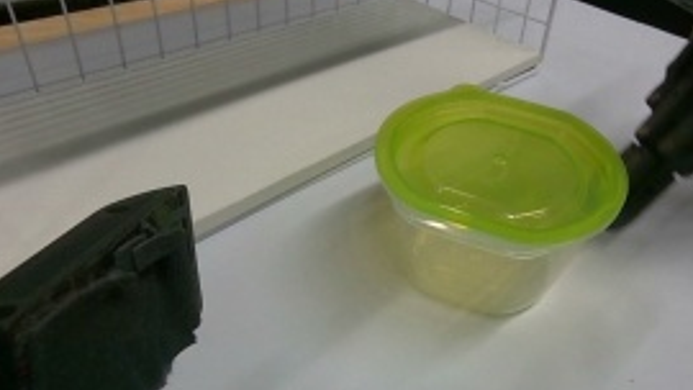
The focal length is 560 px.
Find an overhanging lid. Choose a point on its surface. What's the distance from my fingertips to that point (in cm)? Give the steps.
Where the fingertips would meet: pixel (466, 227), depth ≈ 11.4 cm
Overhanging lid: pixel (501, 160), depth ≈ 24.7 cm
Ahead = object depth - fingertip depth = 24.7 - 11.4 = 13.3 cm
Right of the fingertips ≈ 2.7 cm
Down from the fingertips ≈ -2.1 cm
Total distance = √(ahead² + right² + down²) = √(13.3² + 2.7² + (-2.1)²) = 13.7 cm
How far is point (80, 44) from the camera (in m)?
0.393
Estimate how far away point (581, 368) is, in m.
0.227
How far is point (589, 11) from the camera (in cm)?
57.2
